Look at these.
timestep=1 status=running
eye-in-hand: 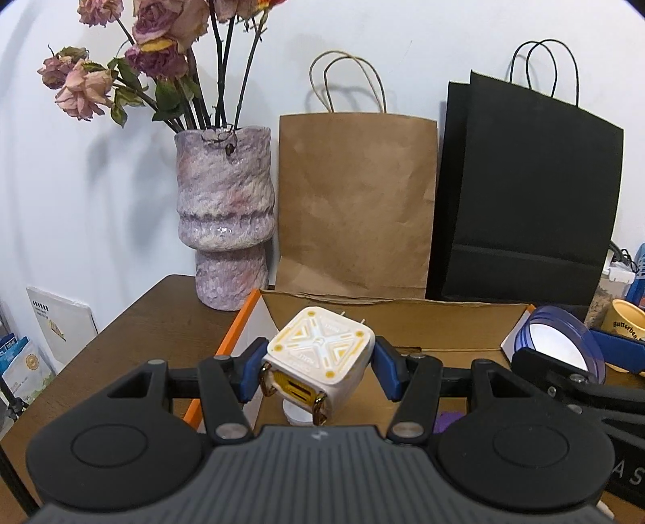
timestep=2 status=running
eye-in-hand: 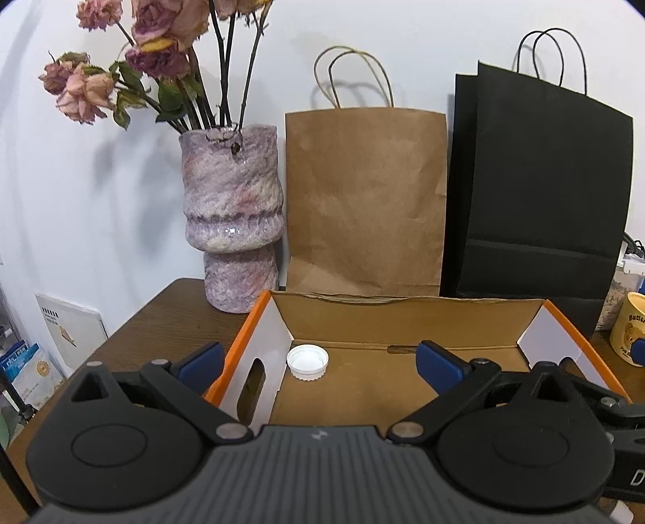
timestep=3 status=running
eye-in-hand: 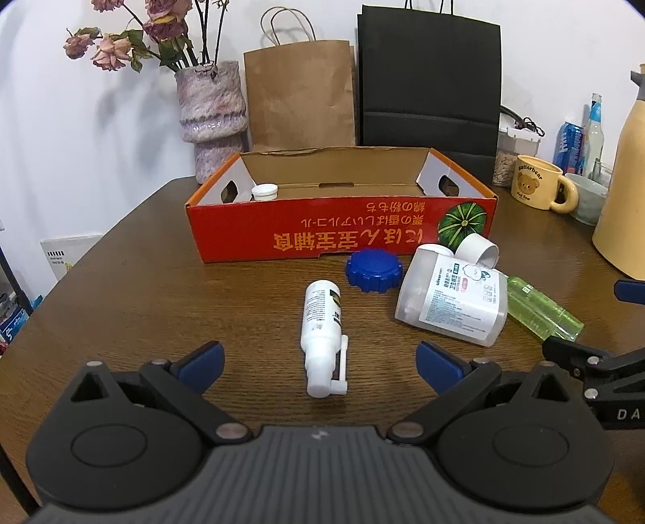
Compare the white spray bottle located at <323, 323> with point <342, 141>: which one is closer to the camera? The white spray bottle located at <323, 323>.
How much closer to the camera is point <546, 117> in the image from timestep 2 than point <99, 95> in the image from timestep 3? 294 millimetres.
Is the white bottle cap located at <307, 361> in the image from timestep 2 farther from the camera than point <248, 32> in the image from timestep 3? Nope.
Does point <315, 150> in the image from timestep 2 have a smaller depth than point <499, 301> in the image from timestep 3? Nope.
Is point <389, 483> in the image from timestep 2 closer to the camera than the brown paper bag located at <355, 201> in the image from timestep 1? Yep.
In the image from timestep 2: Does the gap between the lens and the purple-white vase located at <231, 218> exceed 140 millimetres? Yep.
